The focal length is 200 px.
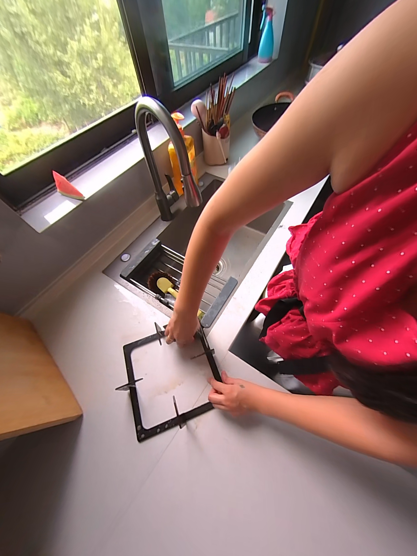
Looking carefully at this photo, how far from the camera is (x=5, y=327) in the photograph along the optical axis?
52.4 cm

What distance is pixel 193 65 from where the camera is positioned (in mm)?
1516

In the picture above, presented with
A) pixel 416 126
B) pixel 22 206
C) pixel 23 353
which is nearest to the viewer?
pixel 416 126

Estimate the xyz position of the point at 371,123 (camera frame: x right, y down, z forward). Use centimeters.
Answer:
(12.4, -11.8, 14.9)

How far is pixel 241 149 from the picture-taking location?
114.3cm

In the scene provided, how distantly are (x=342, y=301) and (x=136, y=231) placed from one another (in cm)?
74.6

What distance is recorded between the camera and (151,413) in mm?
486

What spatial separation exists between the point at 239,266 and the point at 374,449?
2.465ft

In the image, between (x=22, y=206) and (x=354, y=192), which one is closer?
(x=354, y=192)

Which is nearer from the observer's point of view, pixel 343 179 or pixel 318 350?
pixel 343 179

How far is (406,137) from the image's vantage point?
5.70 inches

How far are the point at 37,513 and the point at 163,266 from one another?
727 mm

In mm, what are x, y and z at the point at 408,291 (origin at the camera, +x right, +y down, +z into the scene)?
(182, 12, 179)

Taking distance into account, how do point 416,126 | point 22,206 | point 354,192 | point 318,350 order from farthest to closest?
point 22,206, point 318,350, point 354,192, point 416,126

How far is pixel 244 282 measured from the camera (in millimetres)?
648

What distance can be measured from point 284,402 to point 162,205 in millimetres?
720

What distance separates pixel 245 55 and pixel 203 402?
5.764 ft

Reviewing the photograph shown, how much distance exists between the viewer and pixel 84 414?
19.55 inches

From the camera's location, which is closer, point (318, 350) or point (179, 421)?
point (318, 350)

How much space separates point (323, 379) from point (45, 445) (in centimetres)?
75.1

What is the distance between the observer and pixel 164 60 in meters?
1.347

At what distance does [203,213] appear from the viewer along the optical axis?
1.077ft

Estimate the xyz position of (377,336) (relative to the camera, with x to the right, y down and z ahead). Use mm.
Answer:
(180, 62, 209)
